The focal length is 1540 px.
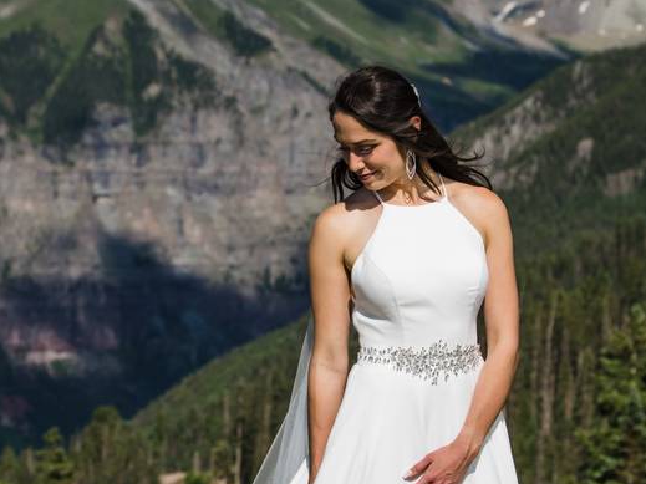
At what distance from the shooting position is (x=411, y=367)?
1068 cm

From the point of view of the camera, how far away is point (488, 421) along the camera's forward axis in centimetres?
1044

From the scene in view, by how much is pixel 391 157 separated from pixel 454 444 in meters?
2.01

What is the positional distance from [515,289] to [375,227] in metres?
1.08

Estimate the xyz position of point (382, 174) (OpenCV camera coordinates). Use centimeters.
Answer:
(41, -46, 1072)

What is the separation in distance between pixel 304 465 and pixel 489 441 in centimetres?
137

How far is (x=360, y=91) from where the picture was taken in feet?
34.6

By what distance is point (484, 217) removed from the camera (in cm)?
1083

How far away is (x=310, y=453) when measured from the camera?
1100cm

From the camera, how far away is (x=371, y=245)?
1056 centimetres

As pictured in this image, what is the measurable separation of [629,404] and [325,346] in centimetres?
5090

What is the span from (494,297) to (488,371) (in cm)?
53

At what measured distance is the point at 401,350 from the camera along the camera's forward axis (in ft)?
35.0

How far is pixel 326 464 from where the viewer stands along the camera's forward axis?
10.7 m

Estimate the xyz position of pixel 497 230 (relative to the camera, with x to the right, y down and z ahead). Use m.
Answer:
(1.21, -0.08, 10.82)

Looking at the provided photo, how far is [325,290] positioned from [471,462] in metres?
1.54

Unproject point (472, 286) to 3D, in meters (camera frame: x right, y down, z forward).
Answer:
(1.01, 0.31, 10.55)

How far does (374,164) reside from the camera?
10.7 m
